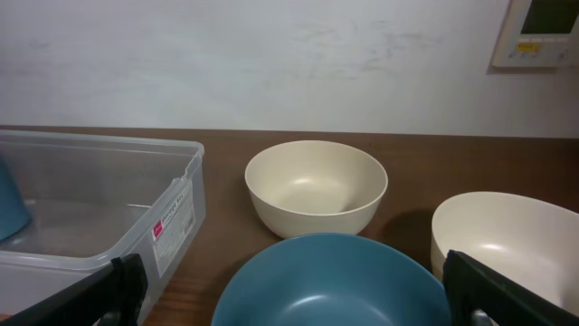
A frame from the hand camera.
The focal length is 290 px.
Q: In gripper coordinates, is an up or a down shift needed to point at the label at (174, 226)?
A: down
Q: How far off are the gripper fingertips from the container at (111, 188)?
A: 14.8 inches
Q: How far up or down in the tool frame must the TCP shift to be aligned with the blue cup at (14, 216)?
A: down: 5.5 inches
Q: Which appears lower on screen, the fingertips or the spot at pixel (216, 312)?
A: the spot at pixel (216, 312)
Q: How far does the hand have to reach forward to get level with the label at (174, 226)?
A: 6.3 inches
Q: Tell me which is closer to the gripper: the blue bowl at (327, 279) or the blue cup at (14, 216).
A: the blue bowl
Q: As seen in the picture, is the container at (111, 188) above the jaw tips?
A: yes
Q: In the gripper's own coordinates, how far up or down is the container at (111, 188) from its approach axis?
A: down: 4.8 inches
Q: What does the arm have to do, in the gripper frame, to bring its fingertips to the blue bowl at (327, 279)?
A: right: 1.4 inches, down: 5.3 inches and forward: 4.9 inches
